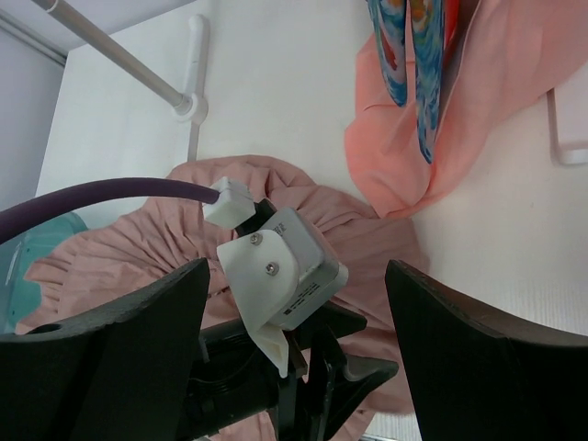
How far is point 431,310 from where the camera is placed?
0.345 ft

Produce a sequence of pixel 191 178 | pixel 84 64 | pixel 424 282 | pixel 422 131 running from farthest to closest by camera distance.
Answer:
pixel 84 64 > pixel 191 178 > pixel 422 131 > pixel 424 282

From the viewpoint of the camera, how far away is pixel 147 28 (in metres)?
0.724

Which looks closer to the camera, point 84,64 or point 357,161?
point 357,161

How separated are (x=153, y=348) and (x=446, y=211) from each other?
37.6 centimetres

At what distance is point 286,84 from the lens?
545 mm

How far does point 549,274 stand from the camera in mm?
348

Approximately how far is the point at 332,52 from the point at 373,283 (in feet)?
1.118

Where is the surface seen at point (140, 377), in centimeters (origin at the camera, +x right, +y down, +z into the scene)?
(-3.8, 3.7, 8.6)

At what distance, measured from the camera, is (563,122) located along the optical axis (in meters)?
0.354

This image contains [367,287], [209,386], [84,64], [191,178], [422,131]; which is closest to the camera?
[209,386]

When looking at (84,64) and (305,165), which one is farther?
(84,64)

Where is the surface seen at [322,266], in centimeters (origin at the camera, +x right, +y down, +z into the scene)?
(1.0, 1.9, 15.4)

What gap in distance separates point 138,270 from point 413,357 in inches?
18.42

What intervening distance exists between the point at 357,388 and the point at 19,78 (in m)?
0.928

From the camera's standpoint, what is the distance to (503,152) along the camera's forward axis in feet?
1.279

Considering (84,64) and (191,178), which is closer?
(191,178)

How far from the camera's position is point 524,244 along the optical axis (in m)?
0.363

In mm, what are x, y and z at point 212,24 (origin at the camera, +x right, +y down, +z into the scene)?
(-155, -360, 645)

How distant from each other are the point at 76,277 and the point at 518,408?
57.3 cm

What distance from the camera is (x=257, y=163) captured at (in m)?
0.524

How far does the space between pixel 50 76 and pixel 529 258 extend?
995 mm

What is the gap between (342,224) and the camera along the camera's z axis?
41.9 centimetres
